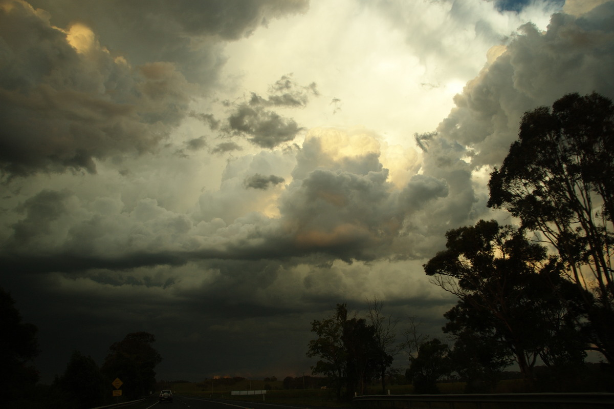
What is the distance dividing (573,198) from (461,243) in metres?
10.4

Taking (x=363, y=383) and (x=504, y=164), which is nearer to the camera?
(x=504, y=164)

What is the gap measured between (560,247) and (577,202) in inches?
142

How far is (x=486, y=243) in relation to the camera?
36.8 metres

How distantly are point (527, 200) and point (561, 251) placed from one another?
4.28 m

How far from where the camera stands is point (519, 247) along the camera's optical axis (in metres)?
34.8

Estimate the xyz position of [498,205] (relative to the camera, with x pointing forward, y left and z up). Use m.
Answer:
(33.16, -15.03, -0.10)

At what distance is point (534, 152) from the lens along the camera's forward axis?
30328mm

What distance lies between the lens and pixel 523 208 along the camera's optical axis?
31.6m

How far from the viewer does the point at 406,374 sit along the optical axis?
6494cm

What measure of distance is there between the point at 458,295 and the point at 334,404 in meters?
17.8

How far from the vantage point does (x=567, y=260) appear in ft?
101

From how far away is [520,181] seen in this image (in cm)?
3175

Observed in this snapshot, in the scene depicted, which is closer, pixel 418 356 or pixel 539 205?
pixel 539 205

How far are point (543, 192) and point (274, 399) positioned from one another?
185 feet

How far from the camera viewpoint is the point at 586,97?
28.3m

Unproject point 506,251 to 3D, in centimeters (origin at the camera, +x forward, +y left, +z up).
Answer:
(3553, -1675, -394)

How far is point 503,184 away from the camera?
32656 millimetres

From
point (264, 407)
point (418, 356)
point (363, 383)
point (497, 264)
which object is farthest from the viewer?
point (418, 356)

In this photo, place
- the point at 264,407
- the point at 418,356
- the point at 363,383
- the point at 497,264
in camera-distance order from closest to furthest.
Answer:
the point at 264,407 < the point at 497,264 < the point at 363,383 < the point at 418,356

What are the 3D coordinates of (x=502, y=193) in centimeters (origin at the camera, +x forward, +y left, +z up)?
(3266, -1512, 85)

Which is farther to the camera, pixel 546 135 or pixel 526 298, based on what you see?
pixel 526 298

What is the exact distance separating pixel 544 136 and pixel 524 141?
1513 mm
